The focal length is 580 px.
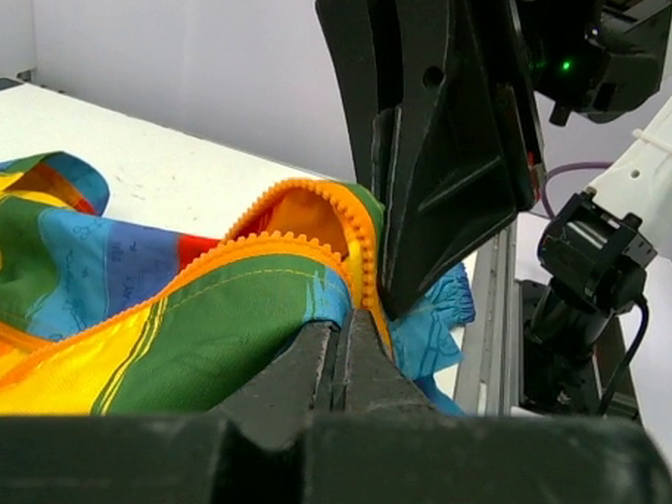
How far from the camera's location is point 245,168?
0.747 m

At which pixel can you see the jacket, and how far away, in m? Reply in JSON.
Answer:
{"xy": [186, 339], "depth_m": 0.144}

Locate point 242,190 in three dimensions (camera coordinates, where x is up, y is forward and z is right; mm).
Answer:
(72, 694, -110)

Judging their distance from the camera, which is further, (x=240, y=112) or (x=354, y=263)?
(x=240, y=112)

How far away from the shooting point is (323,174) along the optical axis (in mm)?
837

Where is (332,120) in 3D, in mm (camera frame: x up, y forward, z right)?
(182, 801, -4)

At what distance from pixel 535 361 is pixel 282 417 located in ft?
1.580

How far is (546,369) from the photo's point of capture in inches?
20.08

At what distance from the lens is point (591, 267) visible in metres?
0.457

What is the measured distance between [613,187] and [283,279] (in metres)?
0.403

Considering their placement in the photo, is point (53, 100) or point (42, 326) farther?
point (53, 100)

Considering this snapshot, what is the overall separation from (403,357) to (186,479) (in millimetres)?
154

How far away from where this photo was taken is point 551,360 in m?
0.521

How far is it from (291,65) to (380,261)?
2.164 feet

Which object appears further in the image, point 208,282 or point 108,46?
point 108,46

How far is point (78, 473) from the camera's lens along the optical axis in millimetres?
34

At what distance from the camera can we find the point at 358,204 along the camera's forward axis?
6.97 inches

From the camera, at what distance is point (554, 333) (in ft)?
1.710
